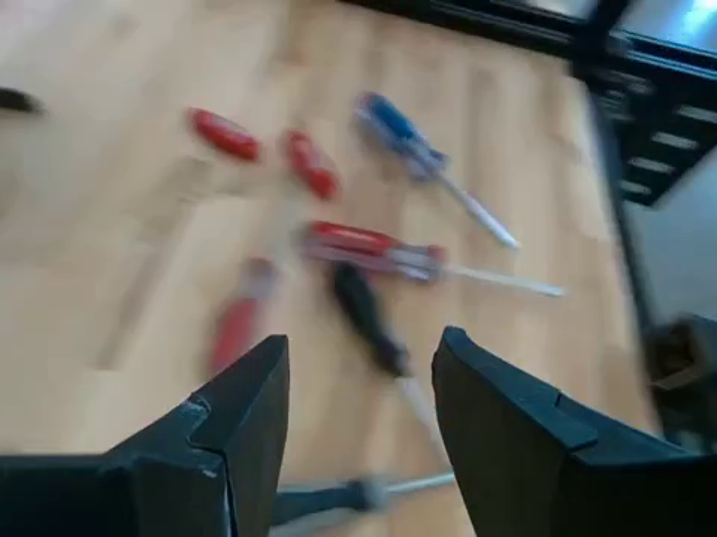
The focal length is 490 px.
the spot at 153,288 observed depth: 32.1 centimetres
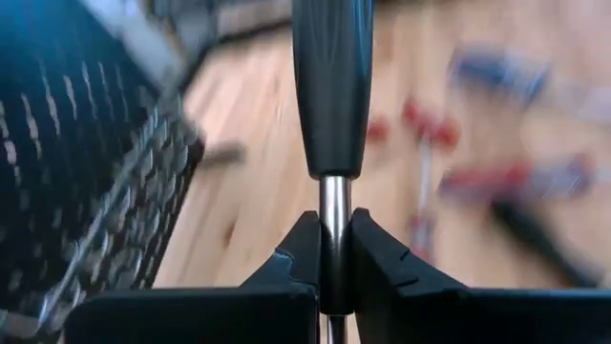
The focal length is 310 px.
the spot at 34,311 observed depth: 21.8 centimetres
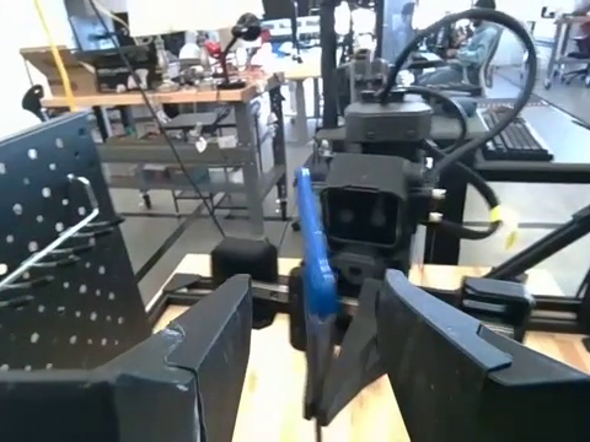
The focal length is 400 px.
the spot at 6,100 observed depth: 447.0 centimetres
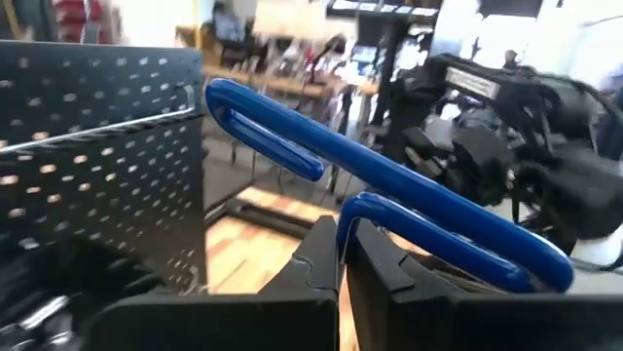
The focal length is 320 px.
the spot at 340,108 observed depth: 240.9 centimetres
